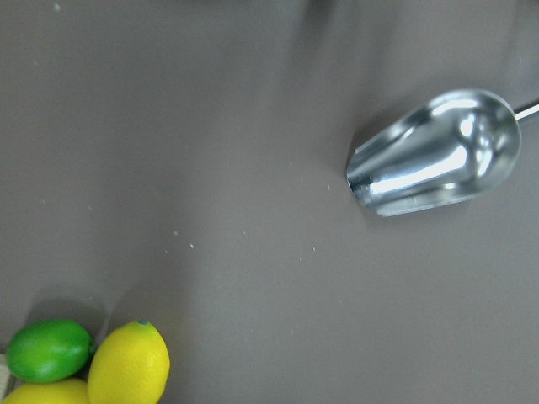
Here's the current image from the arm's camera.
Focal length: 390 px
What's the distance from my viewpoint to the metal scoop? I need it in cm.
35.1cm
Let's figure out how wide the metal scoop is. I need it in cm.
9.3cm
